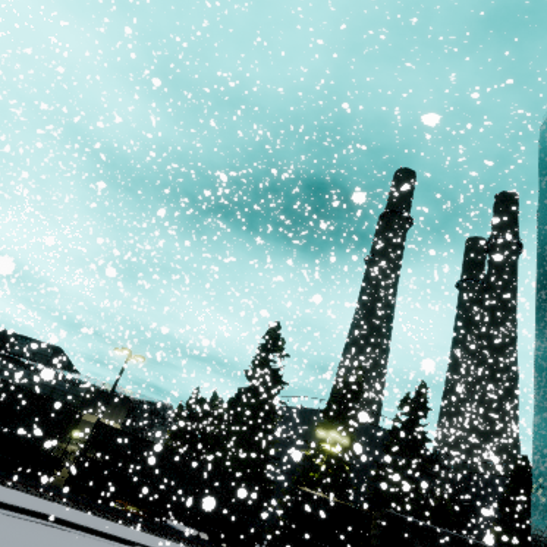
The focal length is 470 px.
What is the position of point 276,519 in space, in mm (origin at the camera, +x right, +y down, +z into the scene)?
(190, 21734, 42530)

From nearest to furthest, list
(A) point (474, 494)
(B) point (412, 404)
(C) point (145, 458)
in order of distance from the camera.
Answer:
1. (C) point (145, 458)
2. (B) point (412, 404)
3. (A) point (474, 494)

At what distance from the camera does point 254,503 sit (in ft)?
102

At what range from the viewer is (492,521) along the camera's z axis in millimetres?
46018

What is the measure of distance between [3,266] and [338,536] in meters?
32.7

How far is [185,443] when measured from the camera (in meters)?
39.5

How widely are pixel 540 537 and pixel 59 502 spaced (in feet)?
76.2

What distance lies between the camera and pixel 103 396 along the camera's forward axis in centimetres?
3864

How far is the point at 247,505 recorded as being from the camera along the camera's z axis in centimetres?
3088

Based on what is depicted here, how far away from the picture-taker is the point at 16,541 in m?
10.6

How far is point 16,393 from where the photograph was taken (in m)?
26.5

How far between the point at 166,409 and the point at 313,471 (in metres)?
18.2

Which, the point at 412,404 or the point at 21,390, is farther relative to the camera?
the point at 412,404

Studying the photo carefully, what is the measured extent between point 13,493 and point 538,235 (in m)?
19.8

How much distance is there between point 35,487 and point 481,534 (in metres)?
41.6

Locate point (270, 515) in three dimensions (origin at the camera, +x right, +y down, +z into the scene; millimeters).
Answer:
(-334, 21618, 43049)

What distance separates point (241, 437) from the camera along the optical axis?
42.8m

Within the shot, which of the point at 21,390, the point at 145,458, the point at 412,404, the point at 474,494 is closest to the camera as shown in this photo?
the point at 21,390

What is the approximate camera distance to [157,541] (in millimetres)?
20011

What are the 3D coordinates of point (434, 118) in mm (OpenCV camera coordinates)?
(1511, -1470, 4381)

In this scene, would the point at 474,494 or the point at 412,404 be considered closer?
the point at 412,404

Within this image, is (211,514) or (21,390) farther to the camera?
(211,514)

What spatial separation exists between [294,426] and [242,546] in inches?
670
